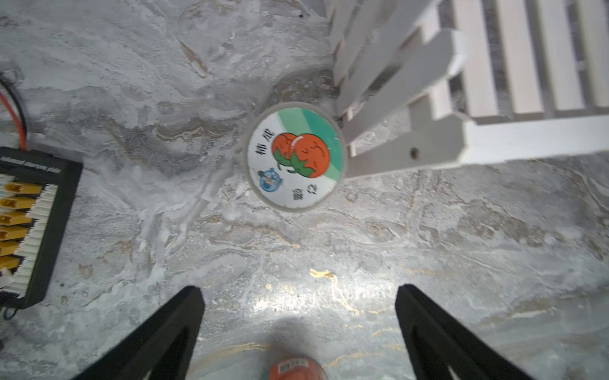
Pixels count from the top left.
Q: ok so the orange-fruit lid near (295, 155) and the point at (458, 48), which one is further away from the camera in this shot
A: The orange-fruit lid near (295, 155)
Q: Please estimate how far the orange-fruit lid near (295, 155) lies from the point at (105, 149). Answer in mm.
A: Approximately 222 millimetres
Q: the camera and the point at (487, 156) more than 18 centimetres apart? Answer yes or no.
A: No
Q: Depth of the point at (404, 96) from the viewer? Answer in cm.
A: Approximately 12 centimetres
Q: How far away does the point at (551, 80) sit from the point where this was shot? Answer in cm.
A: Approximately 14 centimetres
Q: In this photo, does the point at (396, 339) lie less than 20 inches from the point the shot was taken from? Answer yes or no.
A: Yes
